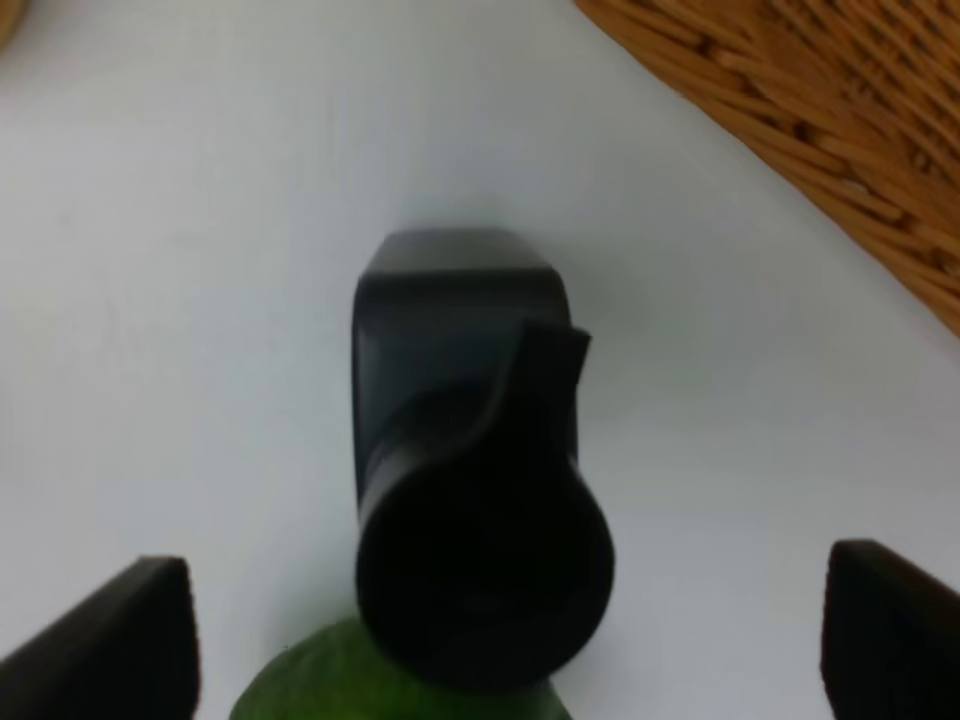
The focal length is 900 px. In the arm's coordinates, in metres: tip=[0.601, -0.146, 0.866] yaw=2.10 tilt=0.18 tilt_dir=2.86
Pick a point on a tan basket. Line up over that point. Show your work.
Tan basket: at (881, 153)
Spot straight below the gripper: (508, 577)
Gap right in the image ≈ 0.099 m
Gap up in the image ≈ 0.051 m
Image right, in the arm's axes = (cos(yaw), sin(yaw)) = (cos(2.10), sin(2.10)) = (-0.505, 0.863)
Image up, in the arm's axes = (-sin(yaw), cos(yaw)) = (-0.863, -0.505)
Move = gap right * image right + gap up * image up = 0.099 * (-0.505, 0.863) + 0.051 * (-0.863, -0.505) = (-0.094, 0.060) m
Target = tip + move = (0.601, -0.146) + (-0.094, 0.060) = (0.507, -0.086) m
Distance to move = sqrt((-0.094)^2 + 0.060^2) = 0.112 m
Already lined up (within 0.02 m)? 0.112 >= 0.02, so no
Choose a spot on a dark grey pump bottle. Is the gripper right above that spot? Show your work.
Dark grey pump bottle: at (485, 558)
Spot straight below the gripper: (508, 577)
Gap right in the image ≈ -0.003 m
Gap up in the image ≈ 0.002 m
Image right, in the arm's axes = (cos(yaw), sin(yaw)) = (cos(2.10), sin(2.10)) = (-0.505, 0.863)
Image up, in the arm's axes = (-sin(yaw), cos(yaw)) = (-0.863, -0.505)
Move = gap right * image right + gap up * image up = -0.003 * (-0.505, 0.863) + 0.002 * (-0.863, -0.505) = (0.000, -0.004) m
Target = tip + move = (0.601, -0.146) + (0.000, -0.004) = (0.601, -0.150) m
Distance to move = sqrt(0.000^2 + (-0.004)^2) = 0.004 m
Lined up (within 0.02 m)? 0.004 < 0.02, so yes
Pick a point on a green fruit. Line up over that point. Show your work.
Green fruit: at (335, 675)
Spot straight below the gripper: (508, 577)
Gap right in the image ≈ -0.027 m
Gap up in the image ≈ -0.072 m
Image right, in the arm's axes = (cos(yaw), sin(yaw)) = (cos(2.10), sin(2.10)) = (-0.505, 0.863)
Image up, in the arm's axes = (-sin(yaw), cos(yaw)) = (-0.863, -0.505)
Move = gap right * image right + gap up * image up = -0.027 * (-0.505, 0.863) + (-0.072) * (-0.863, -0.505) = (0.076, 0.013) m
Target = tip + move = (0.601, -0.146) + (0.076, 0.013) = (0.677, -0.133) m
Distance to move = sqrt(0.076^2 + 0.013^2) = 0.077 m
Already lined up (within 0.02 m)? 0.077 >= 0.02, so no
